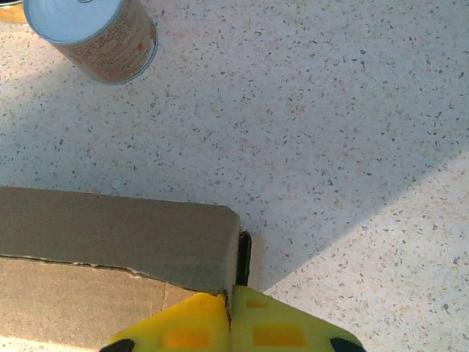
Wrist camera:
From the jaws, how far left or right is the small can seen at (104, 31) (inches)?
For the fingers to line up with the small can seen at (104, 31), the hand should shift 3.3 in to the left.

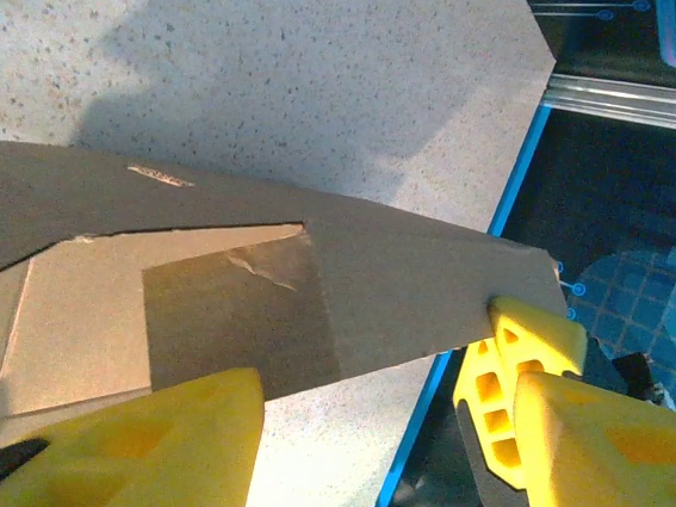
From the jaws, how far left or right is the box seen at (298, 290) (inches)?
For the fingers to line up with the box seen at (298, 290), the hand should shift 0.8 in to the left.

